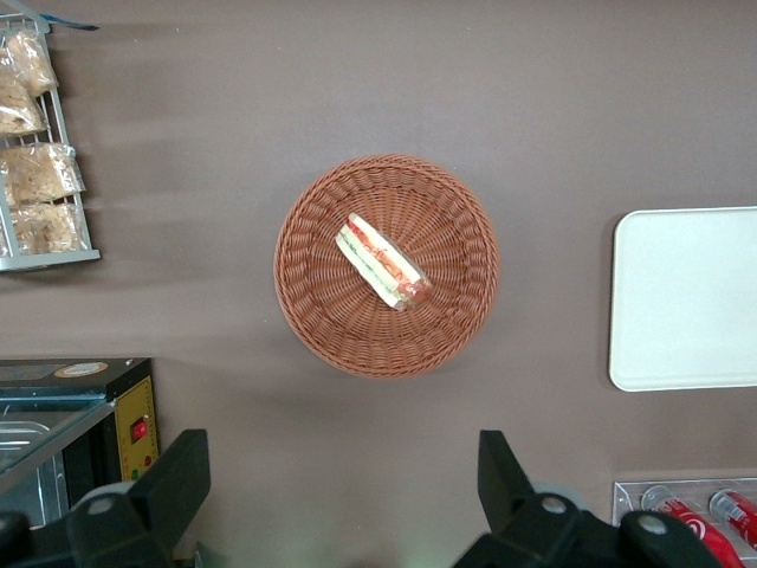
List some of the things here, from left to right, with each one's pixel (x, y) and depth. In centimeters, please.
packaged bread: [31, 63]; 52.7 cm
packaged bread: [34, 172]; 54.3 cm
packaged bread: [38, 227]; 54.9 cm
black yellow toaster oven: [70, 427]; 47.3 cm
packaged bread: [399, 282]; 54.5 cm
brown wicker basket: [433, 217]; 59.9 cm
red soda can: [660, 498]; 68.3 cm
white rectangular tray: [684, 315]; 63.8 cm

